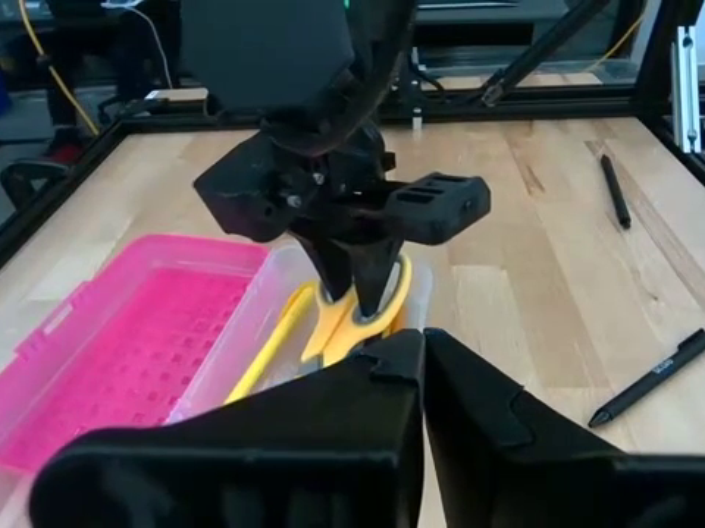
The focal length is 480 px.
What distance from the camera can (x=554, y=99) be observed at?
65.6 centimetres

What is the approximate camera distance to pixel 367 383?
7.5cm

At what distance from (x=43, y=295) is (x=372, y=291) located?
317 mm

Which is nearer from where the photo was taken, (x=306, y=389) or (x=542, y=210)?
(x=306, y=389)

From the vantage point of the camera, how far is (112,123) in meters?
0.683

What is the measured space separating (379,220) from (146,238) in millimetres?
277

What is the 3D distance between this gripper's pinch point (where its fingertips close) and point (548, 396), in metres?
0.246

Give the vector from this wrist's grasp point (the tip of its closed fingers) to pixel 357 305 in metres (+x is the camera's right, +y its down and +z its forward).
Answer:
(-0.009, 0.008, 0.214)

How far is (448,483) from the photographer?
78 millimetres

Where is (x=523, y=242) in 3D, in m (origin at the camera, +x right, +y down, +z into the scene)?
(0.161, -0.020, 0.442)

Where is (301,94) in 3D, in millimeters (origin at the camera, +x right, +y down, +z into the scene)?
(-20, -66, 186)

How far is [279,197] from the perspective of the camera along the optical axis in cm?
23.7

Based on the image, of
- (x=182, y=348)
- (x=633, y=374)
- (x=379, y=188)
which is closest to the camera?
(x=379, y=188)

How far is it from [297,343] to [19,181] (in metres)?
0.430

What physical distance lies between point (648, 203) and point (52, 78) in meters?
2.244

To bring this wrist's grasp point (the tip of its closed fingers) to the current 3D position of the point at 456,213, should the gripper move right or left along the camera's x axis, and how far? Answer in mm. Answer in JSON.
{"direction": "right", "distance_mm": 39}

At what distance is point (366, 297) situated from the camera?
0.307m

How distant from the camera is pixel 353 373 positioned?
7.7 cm

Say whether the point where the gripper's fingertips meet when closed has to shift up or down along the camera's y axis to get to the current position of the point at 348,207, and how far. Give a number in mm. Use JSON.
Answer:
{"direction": "up", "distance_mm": 51}

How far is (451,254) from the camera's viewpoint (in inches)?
17.14

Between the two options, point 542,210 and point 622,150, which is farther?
point 622,150

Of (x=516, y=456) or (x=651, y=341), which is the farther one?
(x=651, y=341)

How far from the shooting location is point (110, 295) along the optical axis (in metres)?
0.404

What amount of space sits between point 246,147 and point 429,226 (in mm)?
108

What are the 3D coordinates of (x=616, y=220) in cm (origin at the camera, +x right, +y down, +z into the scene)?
(25.9, -4.2, 45.9)

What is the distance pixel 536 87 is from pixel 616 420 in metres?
0.537

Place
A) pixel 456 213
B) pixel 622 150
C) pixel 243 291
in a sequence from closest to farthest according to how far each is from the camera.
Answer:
pixel 456 213, pixel 243 291, pixel 622 150
